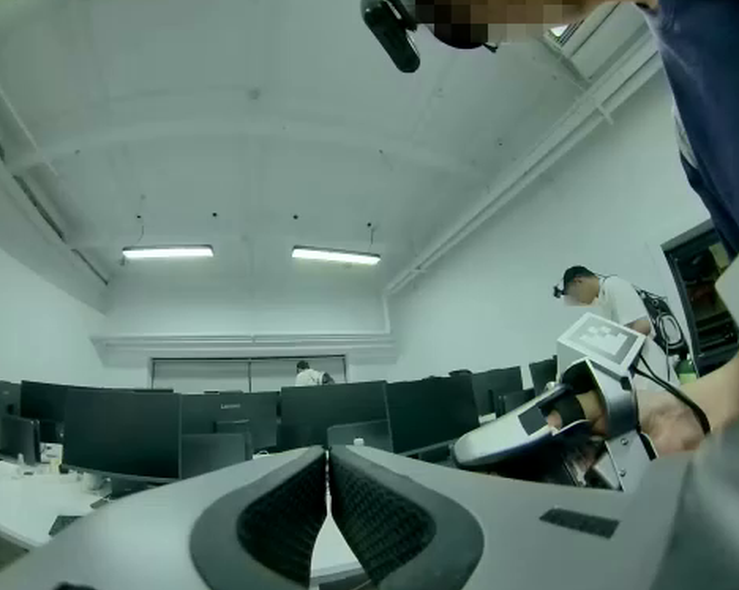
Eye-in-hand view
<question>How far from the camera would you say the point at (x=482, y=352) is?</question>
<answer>Approximately 276 centimeters.</answer>
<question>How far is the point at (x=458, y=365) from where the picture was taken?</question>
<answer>Approximately 304 centimeters.</answer>
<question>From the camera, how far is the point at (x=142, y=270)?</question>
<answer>Approximately 288 centimeters.</answer>
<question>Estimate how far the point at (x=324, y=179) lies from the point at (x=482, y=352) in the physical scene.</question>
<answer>Approximately 270 centimeters.</answer>
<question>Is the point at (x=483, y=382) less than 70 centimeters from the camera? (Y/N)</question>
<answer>N.</answer>
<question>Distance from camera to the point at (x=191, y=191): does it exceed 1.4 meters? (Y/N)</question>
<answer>Y.</answer>
